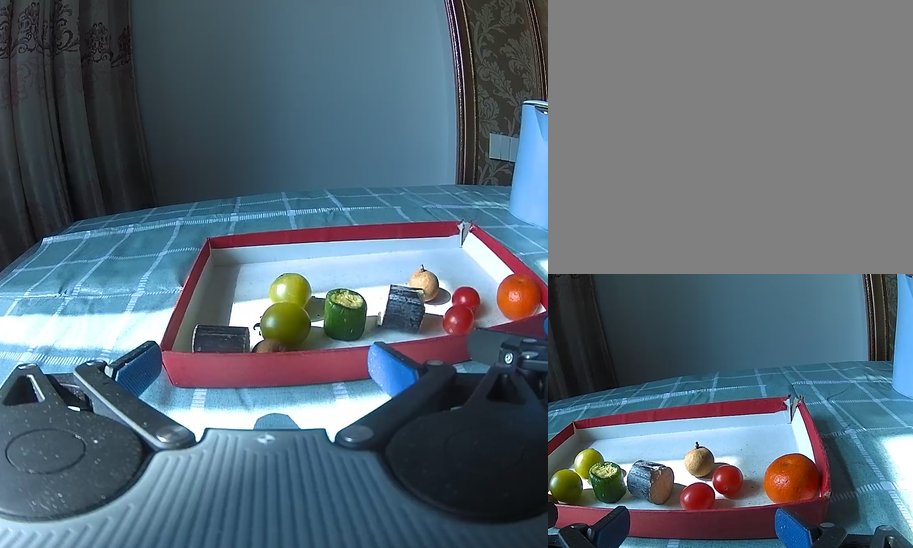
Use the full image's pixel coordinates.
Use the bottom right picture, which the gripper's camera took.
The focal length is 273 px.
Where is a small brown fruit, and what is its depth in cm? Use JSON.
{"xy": [698, 462], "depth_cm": 25.3}
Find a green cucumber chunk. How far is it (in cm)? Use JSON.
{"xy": [606, 481], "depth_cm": 23.8}
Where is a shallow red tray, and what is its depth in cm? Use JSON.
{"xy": [705, 524], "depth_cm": 17.6}
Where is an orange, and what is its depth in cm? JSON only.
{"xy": [791, 478], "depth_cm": 18.7}
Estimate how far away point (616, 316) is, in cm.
119.4
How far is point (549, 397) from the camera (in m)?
0.995
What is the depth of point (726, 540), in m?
0.187
